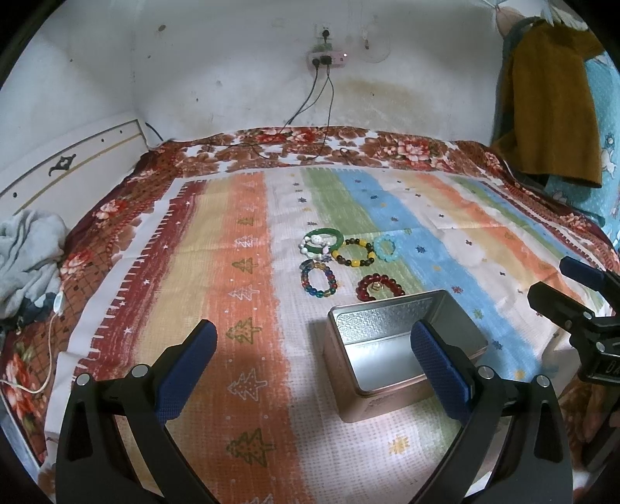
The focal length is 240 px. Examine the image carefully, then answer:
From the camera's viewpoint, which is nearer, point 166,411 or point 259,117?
point 166,411

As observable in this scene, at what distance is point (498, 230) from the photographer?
20.13 inches

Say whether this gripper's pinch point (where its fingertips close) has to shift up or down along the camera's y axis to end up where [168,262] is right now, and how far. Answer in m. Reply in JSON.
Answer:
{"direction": "up", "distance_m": 0.023}

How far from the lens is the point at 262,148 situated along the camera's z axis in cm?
90.2

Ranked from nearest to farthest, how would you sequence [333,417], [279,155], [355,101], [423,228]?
1. [333,417]
2. [423,228]
3. [279,155]
4. [355,101]

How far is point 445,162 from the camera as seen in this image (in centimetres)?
98.0

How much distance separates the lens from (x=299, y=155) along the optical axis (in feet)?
2.871

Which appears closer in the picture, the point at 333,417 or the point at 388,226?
the point at 333,417

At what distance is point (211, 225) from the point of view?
0.467m

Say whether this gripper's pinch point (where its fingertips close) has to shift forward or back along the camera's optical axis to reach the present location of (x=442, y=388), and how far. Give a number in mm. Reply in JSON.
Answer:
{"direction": "back", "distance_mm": 60}

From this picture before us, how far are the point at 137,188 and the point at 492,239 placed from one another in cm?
105.8

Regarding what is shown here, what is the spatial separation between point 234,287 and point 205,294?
0.145ft

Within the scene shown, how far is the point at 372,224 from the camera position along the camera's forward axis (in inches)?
19.51

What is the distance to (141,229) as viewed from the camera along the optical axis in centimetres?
44.4

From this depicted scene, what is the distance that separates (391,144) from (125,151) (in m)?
1.233

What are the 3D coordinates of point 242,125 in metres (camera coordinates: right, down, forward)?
(-0.352, -0.649, 1.015)

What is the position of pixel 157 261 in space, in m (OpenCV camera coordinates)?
(-0.280, 0.010, 0.361)

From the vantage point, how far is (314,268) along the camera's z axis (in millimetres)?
370

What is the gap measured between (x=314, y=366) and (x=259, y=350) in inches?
2.50

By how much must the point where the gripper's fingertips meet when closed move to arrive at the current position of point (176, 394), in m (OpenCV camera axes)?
(-0.049, 0.014, -0.067)

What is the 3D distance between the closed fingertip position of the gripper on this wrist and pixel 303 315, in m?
0.166

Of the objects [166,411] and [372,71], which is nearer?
[166,411]

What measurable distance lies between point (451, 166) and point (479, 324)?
0.987m

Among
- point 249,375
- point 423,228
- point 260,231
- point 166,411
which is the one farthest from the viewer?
point 423,228

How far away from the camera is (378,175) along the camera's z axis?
762mm

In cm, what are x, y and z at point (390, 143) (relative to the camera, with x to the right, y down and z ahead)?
(36.1, -53.0, 99.4)

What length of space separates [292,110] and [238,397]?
3.856ft
